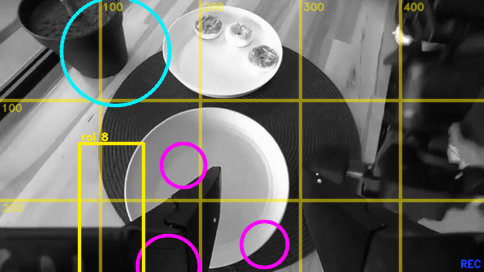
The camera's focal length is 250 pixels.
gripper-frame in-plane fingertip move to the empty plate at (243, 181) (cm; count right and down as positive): [-1.1, 11.0]
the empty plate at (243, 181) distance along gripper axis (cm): 19.0
